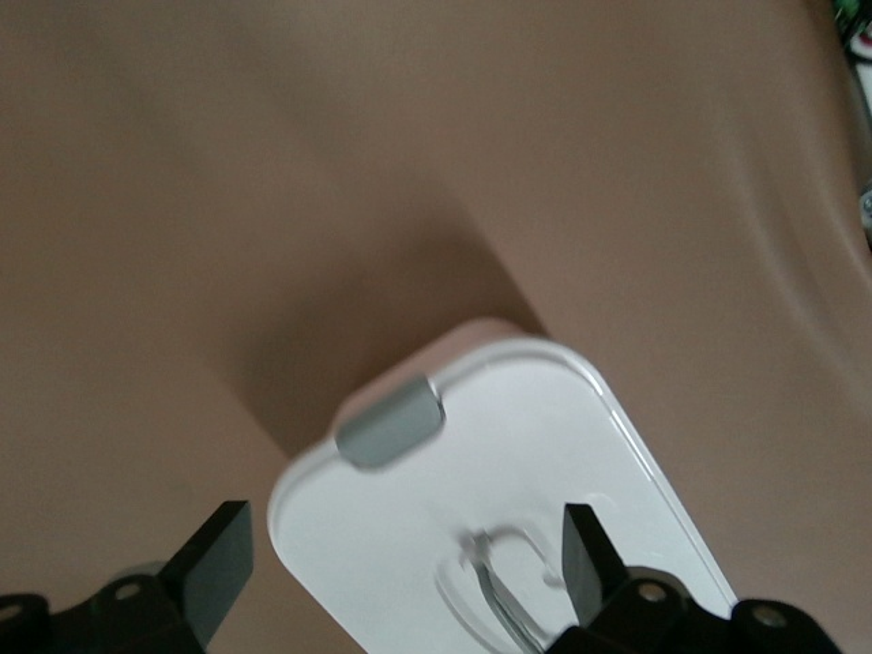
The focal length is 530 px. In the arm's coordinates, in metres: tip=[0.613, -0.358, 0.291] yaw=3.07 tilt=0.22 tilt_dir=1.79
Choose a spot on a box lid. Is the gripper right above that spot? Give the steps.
Box lid: pixel (450, 448)
Going straight down, the gripper lands at: (404, 304)
Gap right in the image ≈ 0.025 m
Gap up in the image ≈ -0.052 m
Image right, in the arm's axes = (cos(yaw), sin(yaw)) = (cos(3.07), sin(3.07)) = (-0.997, 0.072)
Image up, in the arm's axes = (-sin(yaw), cos(yaw)) = (-0.072, -0.997)
Move = gap right · image right + gap up · image up = 0.025 · (-0.997, 0.072) + (-0.052) · (-0.072, -0.997) = (-0.021, 0.054) m
Target = tip + move = (0.613, -0.358) + (-0.021, 0.054) = (0.592, -0.304) m
Distance to move = √((-0.021)² + 0.054²) = 0.058 m
Lined up (within 0.02 m)? 0.058 ≥ 0.02, so no
